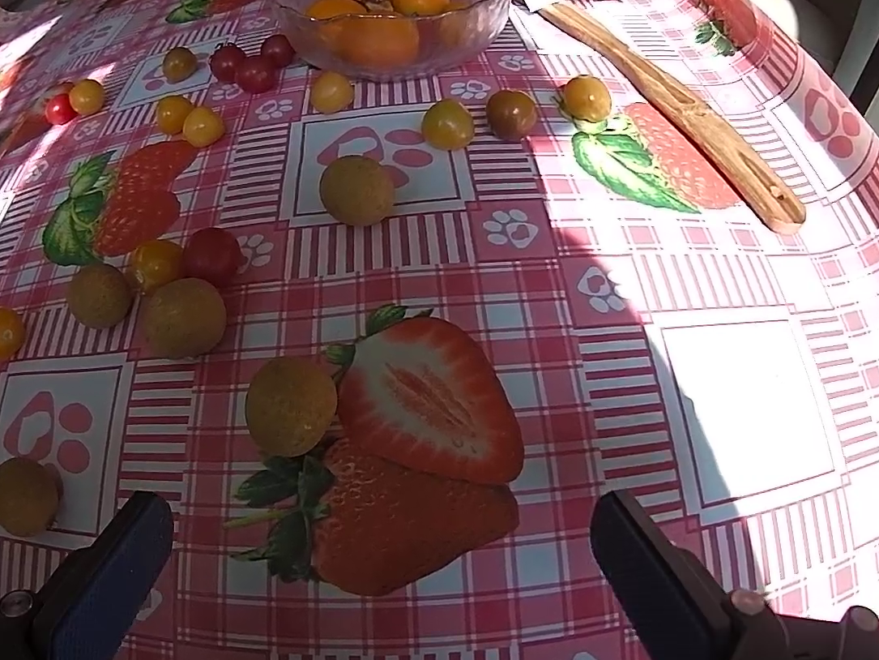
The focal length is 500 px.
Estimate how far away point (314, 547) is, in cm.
13.1
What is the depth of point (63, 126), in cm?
25.5
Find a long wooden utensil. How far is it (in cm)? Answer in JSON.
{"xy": [749, 175], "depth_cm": 16.7}
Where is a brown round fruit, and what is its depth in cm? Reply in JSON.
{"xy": [291, 402], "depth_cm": 13.2}
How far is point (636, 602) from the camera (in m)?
0.08
